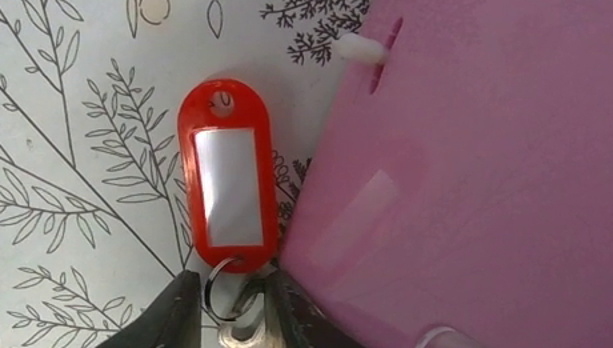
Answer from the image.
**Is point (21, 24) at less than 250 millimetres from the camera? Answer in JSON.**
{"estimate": true}

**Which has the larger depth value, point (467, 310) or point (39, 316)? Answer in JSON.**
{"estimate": "point (467, 310)"}

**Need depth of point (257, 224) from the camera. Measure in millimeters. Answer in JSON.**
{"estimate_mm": 143}

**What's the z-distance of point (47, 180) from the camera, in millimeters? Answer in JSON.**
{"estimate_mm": 135}

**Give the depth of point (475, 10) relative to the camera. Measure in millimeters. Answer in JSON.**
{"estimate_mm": 150}

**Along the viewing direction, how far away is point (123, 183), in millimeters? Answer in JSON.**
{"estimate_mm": 139}

